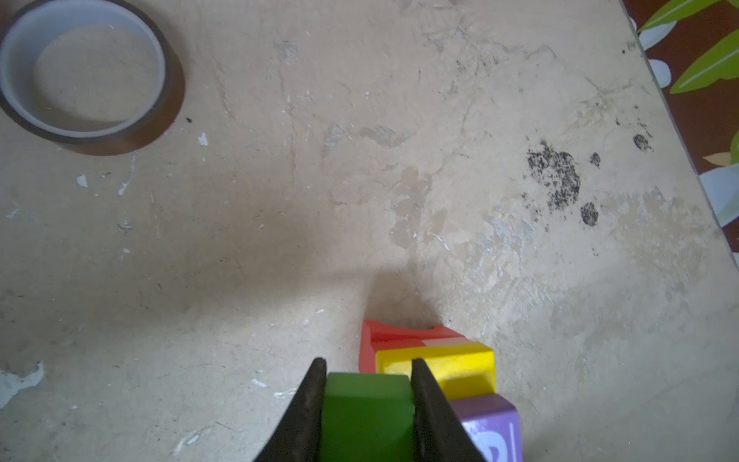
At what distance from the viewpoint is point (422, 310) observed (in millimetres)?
186

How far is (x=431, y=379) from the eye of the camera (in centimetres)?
8.2

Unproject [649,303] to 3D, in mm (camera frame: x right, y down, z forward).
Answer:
(244, 61, 224)

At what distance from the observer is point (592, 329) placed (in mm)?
210

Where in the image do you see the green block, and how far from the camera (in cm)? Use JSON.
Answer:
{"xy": [366, 416], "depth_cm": 7.1}

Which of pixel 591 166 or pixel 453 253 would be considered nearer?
pixel 453 253

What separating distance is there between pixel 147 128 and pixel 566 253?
31.3 cm

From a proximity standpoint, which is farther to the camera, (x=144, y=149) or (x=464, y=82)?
(x=464, y=82)

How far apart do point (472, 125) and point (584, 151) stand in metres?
0.110

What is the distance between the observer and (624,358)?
0.212 metres

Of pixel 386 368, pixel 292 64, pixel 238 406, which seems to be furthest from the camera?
pixel 292 64

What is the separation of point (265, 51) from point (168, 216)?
12.8cm

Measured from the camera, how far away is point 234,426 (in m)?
0.156

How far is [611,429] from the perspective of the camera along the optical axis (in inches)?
7.95

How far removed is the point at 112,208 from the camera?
0.159 meters

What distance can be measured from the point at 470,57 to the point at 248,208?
0.215 meters

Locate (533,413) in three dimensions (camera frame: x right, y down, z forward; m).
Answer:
(0.123, 0.129, 0.192)

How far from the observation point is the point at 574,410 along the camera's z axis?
19.8 cm
